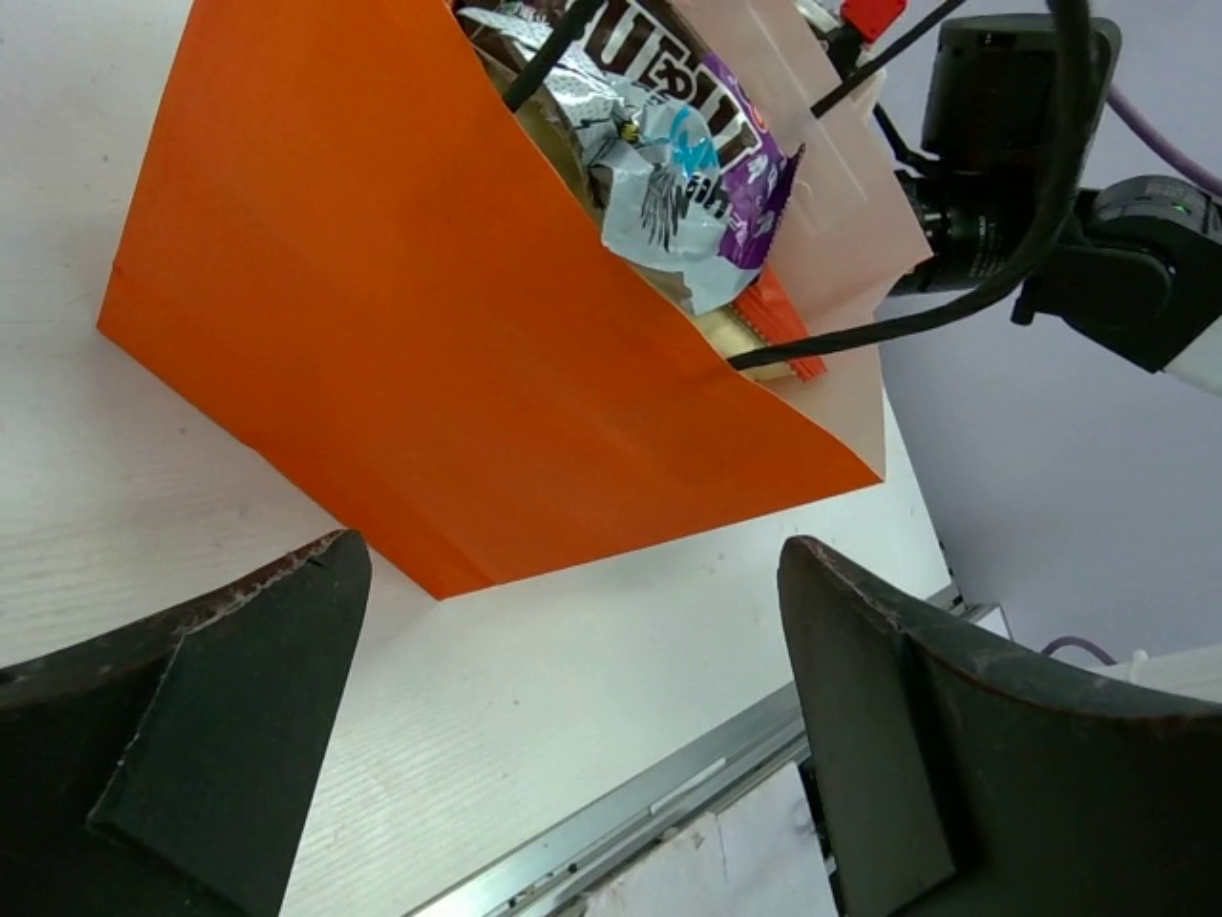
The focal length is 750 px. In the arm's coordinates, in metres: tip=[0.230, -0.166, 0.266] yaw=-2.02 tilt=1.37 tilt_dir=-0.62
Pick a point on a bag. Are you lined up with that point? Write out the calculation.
Bag: at (363, 276)
Spot straight below the gripper: (219, 682)
Gap right in the image ≈ -0.028 m (measured in the arm's xy plane; from this camera angle, the point appears right of the landing spot)
Gap up in the image ≈ 0.092 m
Image right, in the arm's axes = (cos(yaw), sin(yaw)) = (cos(-2.02), sin(-2.02)) = (-0.434, -0.901)
Image up, in the arm's axes = (-sin(yaw), cos(yaw)) = (0.901, -0.434)
Move = gap right × image right + gap up × image up = -0.028 × (-0.434, -0.901) + 0.092 × (0.901, -0.434) = (0.095, -0.015) m
New position = tip + move = (0.230, -0.166) + (0.095, -0.015) = (0.325, -0.181) m
Length of the move = √(0.095² + (-0.015)²) = 0.096 m
Lined up (within 0.02 m)? 0.096 ≥ 0.02, so no
